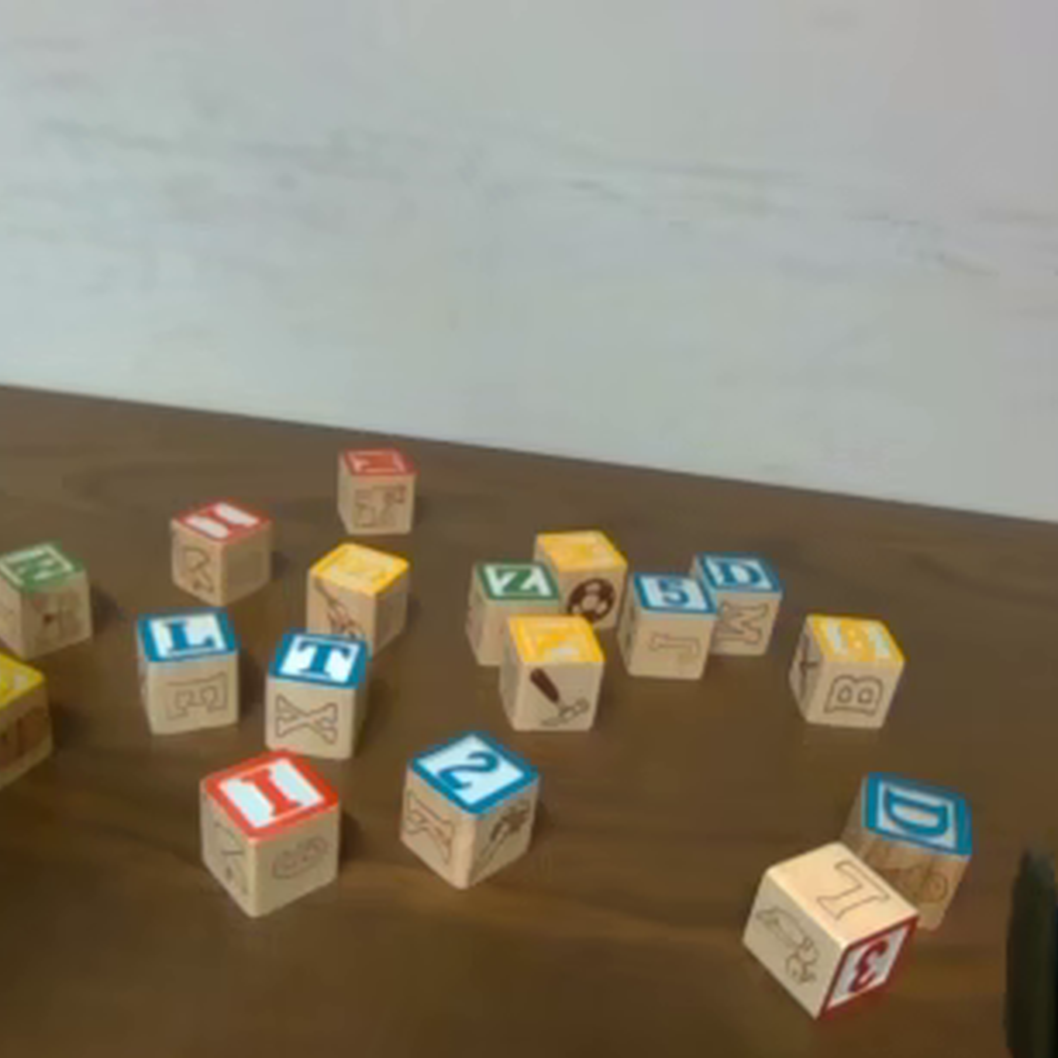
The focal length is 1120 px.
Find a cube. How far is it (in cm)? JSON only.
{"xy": [835, 918], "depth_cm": 29.7}
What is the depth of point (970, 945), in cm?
33.4
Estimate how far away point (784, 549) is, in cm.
54.9
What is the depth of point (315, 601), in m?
0.428
